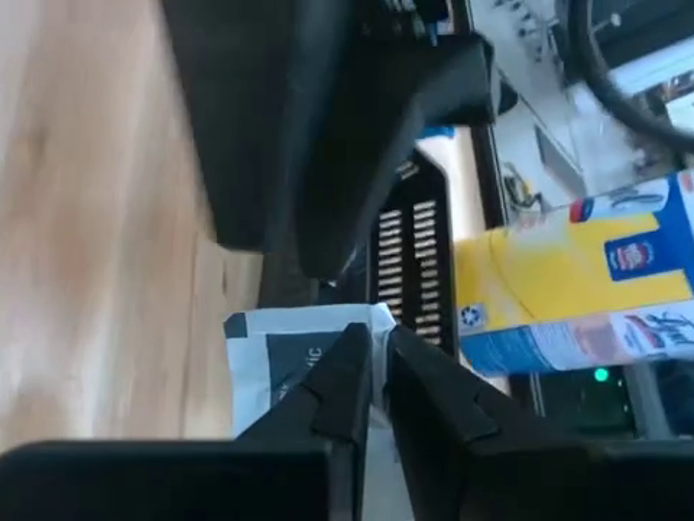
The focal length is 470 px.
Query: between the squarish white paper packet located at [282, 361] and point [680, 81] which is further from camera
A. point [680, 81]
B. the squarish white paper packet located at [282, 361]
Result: A. point [680, 81]
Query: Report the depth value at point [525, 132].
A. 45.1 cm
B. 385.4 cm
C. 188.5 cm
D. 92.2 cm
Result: B. 385.4 cm
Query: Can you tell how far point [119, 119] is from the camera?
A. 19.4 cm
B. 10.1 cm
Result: A. 19.4 cm
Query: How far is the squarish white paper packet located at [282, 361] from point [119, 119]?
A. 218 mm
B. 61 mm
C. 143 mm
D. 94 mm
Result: C. 143 mm
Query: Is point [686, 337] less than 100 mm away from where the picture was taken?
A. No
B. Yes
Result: A. No
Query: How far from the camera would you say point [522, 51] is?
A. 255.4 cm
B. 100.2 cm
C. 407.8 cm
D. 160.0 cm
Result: C. 407.8 cm
